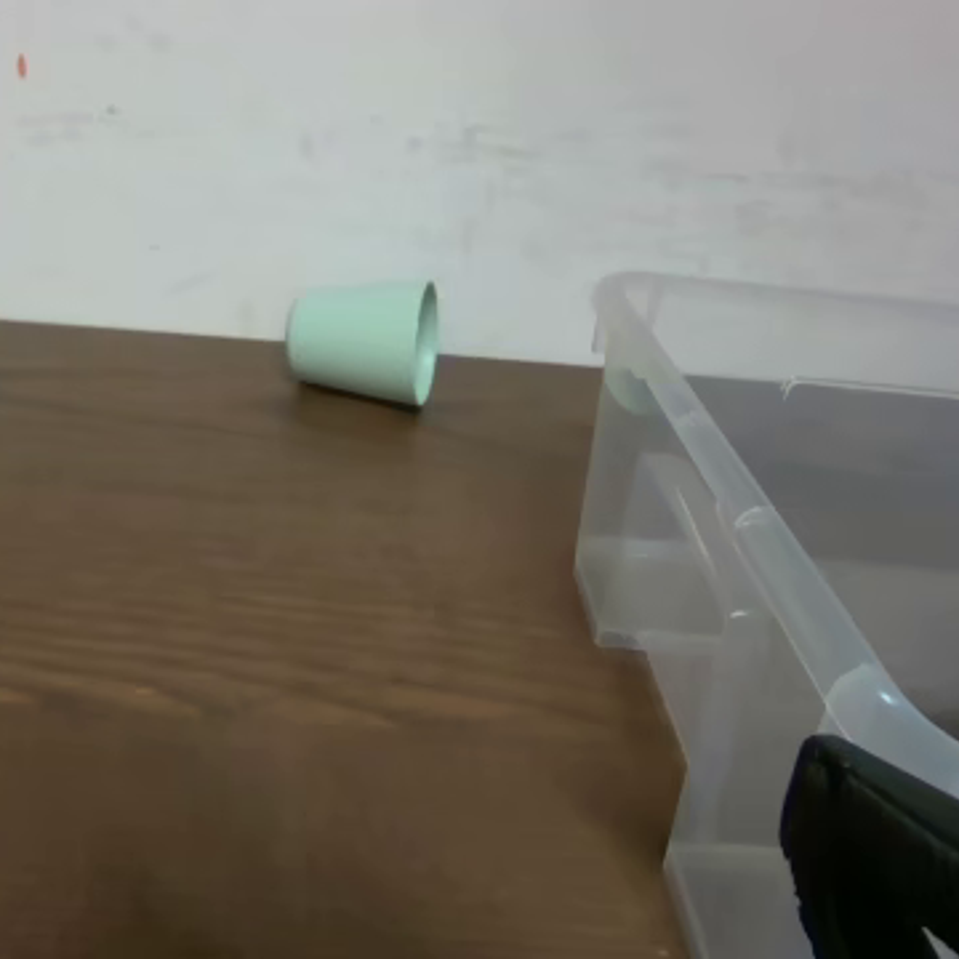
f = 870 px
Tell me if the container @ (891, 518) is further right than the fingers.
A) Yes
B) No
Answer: A)
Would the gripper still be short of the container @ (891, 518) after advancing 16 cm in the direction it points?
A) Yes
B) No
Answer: A)
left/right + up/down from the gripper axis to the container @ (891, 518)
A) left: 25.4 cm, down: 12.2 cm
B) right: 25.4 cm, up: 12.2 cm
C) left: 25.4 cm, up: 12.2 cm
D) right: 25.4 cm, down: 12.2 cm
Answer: D)
